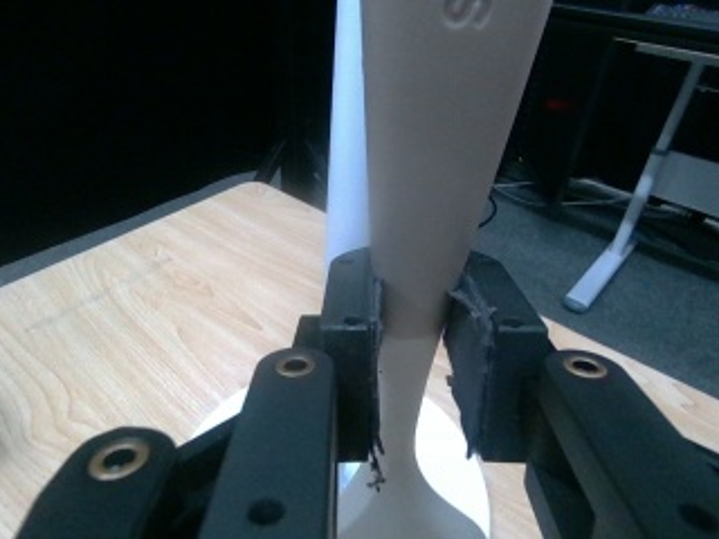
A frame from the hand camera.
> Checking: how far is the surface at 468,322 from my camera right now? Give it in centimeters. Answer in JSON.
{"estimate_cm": 8}
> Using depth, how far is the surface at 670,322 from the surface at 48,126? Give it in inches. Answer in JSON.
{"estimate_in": 68}
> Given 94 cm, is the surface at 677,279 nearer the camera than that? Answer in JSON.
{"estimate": false}
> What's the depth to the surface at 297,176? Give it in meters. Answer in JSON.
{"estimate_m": 1.66}
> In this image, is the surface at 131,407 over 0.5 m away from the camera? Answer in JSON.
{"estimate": false}
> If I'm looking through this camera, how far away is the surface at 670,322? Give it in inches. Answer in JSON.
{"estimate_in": 55}
